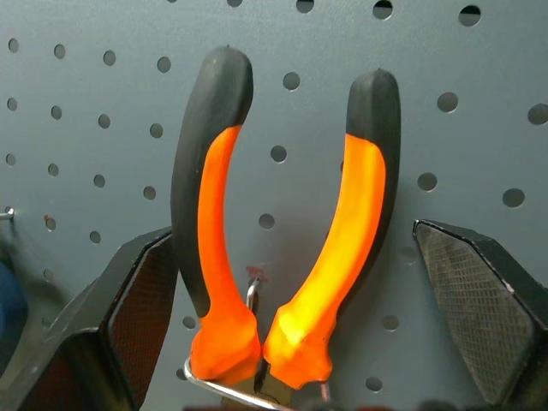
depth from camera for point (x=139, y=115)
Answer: 13.1 cm.
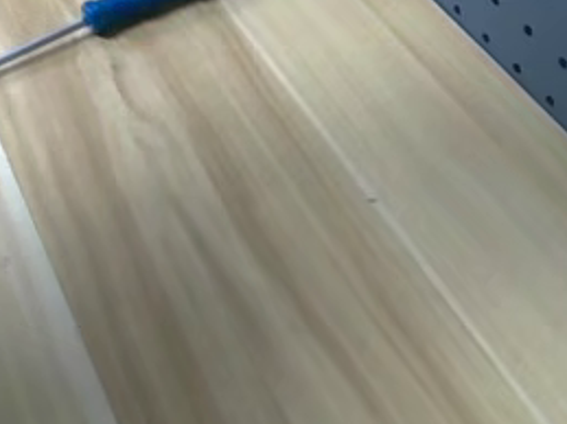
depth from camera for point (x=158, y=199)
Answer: 38.5 cm.
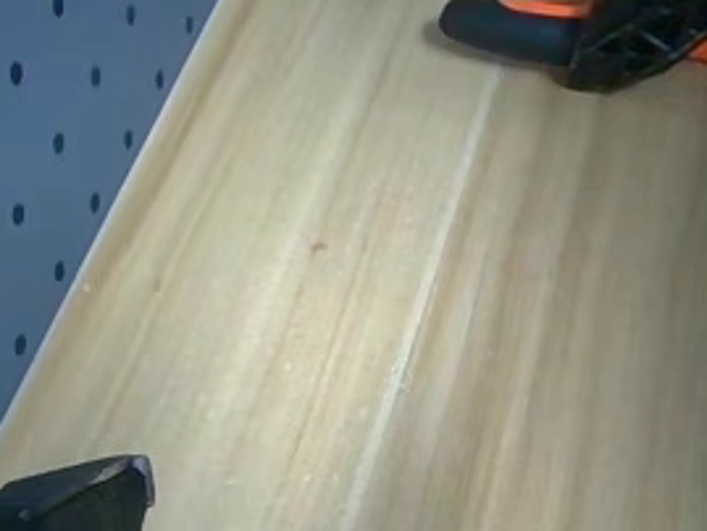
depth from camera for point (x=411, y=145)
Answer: 30.0 cm.
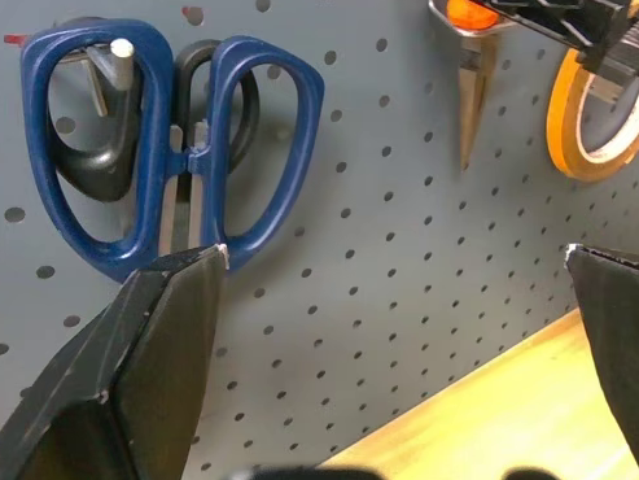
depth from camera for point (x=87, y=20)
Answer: 13.2 cm.
